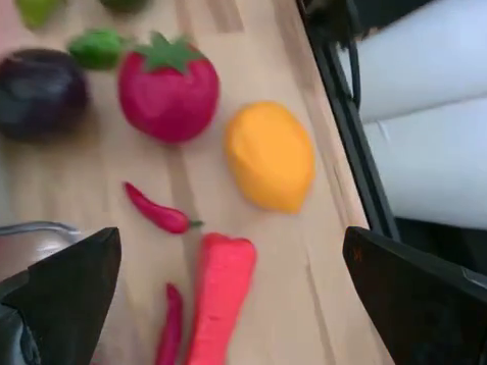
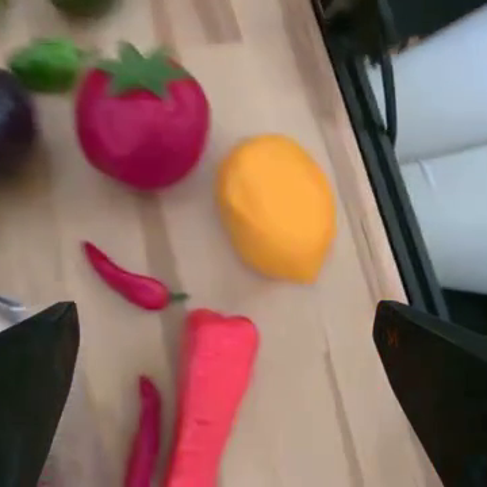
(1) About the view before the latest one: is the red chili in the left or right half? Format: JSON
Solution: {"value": "left"}
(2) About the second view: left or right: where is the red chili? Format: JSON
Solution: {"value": "left"}
